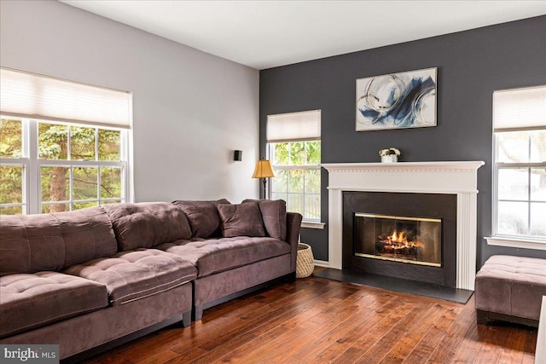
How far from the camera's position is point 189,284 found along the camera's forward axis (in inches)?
121

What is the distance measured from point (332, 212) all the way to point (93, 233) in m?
2.81

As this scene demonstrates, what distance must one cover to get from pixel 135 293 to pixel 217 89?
3.09 m

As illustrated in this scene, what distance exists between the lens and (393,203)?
14.6 ft

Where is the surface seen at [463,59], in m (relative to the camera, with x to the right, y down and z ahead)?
(2.00, -1.29, 4.09)

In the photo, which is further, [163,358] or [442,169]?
[442,169]

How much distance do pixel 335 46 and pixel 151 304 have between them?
349 cm

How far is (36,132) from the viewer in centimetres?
333

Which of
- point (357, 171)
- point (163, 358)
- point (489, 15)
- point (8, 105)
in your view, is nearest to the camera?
point (163, 358)

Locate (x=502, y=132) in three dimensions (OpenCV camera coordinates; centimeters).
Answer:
(228, -49, 387)

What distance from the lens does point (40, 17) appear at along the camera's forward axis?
129 inches

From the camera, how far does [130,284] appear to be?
102 inches

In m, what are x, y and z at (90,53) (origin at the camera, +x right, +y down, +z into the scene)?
(-1.71, -1.20, 3.63)

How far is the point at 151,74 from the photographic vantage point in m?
4.18

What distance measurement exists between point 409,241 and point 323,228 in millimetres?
1100

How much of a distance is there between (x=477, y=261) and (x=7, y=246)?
163 inches

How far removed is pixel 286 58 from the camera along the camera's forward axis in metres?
5.08

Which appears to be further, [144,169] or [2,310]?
[144,169]

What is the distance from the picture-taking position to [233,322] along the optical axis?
3.11 m

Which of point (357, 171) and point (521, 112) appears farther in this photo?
point (357, 171)

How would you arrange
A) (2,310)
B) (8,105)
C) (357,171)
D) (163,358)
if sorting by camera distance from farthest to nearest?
(357,171) → (8,105) → (163,358) → (2,310)

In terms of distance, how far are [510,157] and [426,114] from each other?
0.93m

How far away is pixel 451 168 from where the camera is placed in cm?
403
